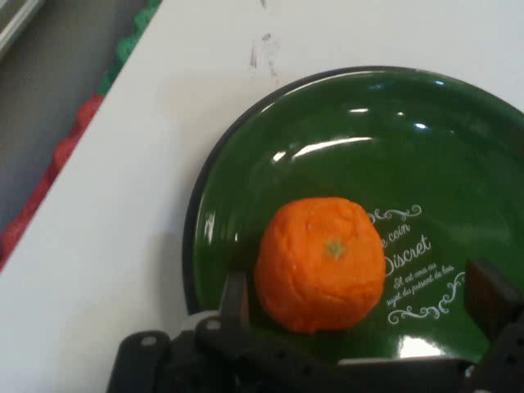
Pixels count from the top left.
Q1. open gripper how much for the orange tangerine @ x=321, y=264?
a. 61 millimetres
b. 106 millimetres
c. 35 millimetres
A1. a

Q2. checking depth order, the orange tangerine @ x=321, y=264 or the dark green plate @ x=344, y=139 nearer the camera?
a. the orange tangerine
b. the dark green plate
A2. a

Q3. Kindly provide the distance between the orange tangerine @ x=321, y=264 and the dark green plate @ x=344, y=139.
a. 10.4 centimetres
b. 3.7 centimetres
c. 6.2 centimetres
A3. a

